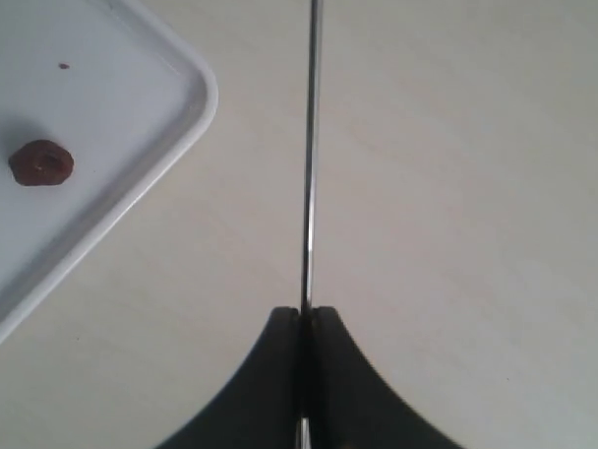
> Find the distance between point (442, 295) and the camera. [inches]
About 11.0 in
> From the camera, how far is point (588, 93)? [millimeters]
About 306 mm
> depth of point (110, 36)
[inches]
About 10.8 in
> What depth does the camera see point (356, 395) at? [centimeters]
About 7.9 cm
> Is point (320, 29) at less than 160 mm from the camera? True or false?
False
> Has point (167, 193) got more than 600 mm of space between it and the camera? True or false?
False
